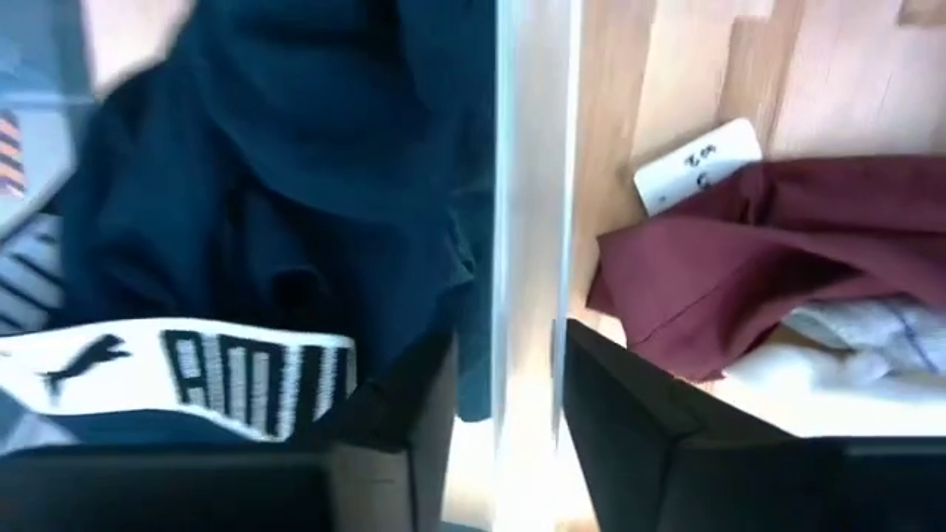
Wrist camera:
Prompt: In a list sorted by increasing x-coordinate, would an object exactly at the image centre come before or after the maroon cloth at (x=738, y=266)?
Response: Before

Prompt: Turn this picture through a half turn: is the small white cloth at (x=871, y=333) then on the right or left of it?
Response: Left

